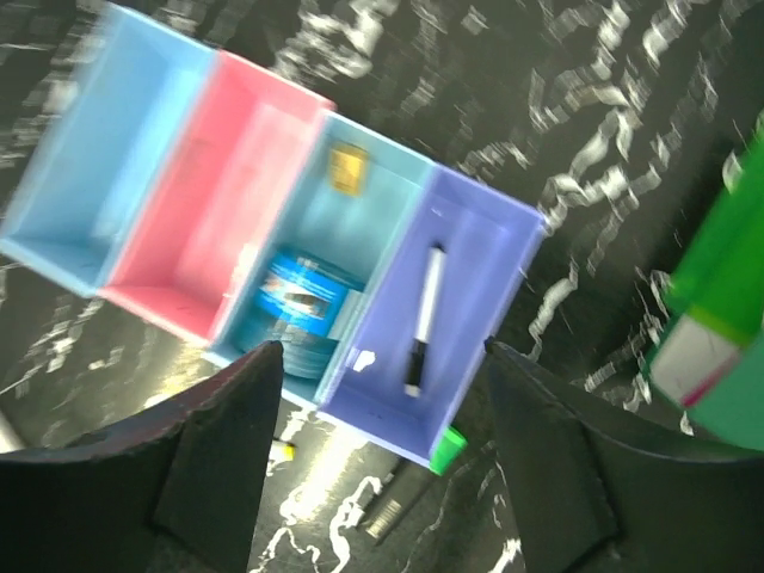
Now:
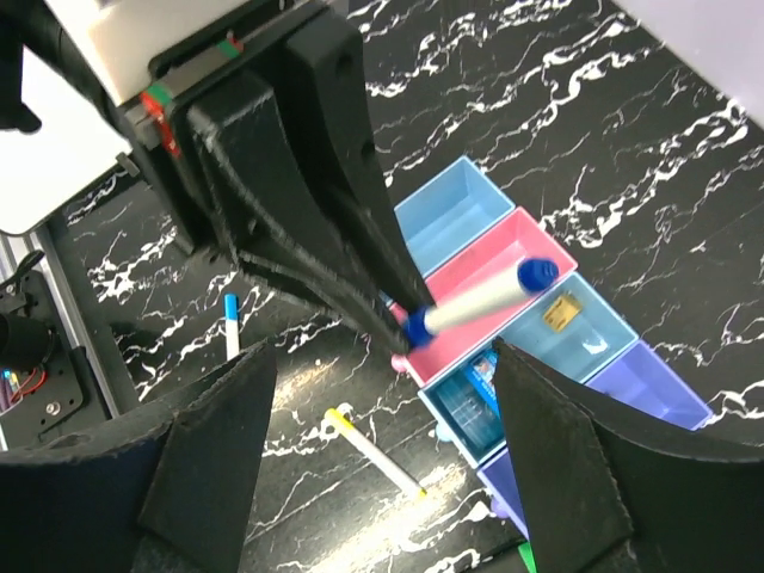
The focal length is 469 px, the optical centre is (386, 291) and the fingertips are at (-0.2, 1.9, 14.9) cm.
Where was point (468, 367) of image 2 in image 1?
[257, 292]
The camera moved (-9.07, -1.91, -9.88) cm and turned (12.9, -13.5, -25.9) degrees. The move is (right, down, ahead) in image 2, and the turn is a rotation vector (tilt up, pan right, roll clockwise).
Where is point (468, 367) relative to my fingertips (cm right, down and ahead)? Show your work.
Match in image 1: (257, 292)
Lens distortion: small
Without the rotation = (257, 292) rotated by (-12.9, 13.5, 25.9) degrees = (355, 363)
Parallax in x = 355 - 468 = -113 px
Pixels from centre = 355 - 386 = -31 px
Depth = (focal length * move right - pixels from centre * move ahead) / parallax = (469 * (-9.07) - (-31) * (-9.88)) / (-113) = (-4253.83 - 306.28) / (-113) = -4560.11 / (-113) = 40.4 cm
Right of the camera = (x - centre x) * depth / focal length = (468 - 386) * 40.4 / 469 = 7.1 cm
Down from the camera = (y - centre y) * depth / focal length = (367 - 291) * 40.4 / 469 = 6.5 cm
Offset = (right, down, depth) - fingertips = (7.1, 6.5, 40.4) - (-0.2, 1.9, 14.9) = (7.3, 4.6, 25.5) cm
Would the fingertips close on that exact spot? no
